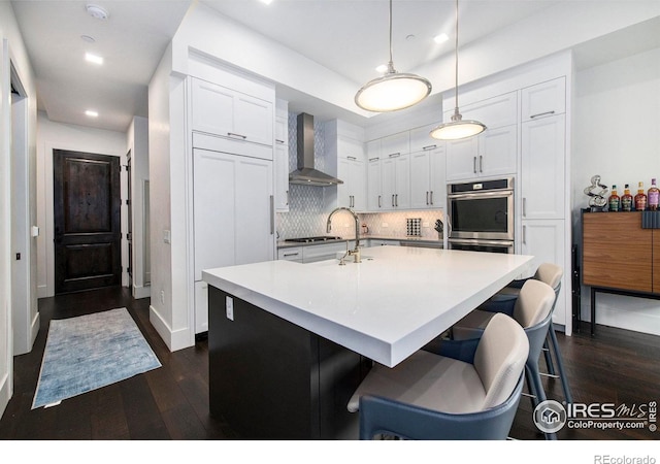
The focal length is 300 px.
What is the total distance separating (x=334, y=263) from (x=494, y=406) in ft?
4.36

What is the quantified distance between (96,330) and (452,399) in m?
3.68

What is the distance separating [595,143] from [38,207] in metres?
7.49

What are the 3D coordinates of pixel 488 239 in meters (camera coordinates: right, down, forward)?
(1.88, 0.09, 3.51)

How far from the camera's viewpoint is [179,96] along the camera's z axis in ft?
9.15

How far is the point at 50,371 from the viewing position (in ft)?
7.64

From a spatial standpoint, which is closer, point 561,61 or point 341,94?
point 561,61

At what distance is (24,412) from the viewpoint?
71.8 inches

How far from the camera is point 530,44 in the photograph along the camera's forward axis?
3.07 meters

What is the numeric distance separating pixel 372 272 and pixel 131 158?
15.4 ft

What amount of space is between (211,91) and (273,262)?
2055 millimetres

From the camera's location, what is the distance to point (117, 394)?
2023 mm

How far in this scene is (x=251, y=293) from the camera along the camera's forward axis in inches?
50.1

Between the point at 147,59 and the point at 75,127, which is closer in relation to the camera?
the point at 147,59

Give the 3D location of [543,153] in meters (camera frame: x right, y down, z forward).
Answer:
(2.24, -0.83, 3.10)

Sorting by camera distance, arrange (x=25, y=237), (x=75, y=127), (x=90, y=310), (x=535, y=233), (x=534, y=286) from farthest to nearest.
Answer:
1. (x=75, y=127)
2. (x=90, y=310)
3. (x=535, y=233)
4. (x=25, y=237)
5. (x=534, y=286)

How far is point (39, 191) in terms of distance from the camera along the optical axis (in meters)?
4.54

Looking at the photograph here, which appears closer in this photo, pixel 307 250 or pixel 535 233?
pixel 535 233

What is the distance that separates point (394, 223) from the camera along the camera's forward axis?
17.6 ft

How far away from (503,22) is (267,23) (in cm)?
248

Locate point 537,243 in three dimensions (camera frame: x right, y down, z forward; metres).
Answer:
(2.23, 0.13, 3.18)

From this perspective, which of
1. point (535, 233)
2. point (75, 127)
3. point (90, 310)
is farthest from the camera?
point (75, 127)

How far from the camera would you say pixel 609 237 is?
2832mm
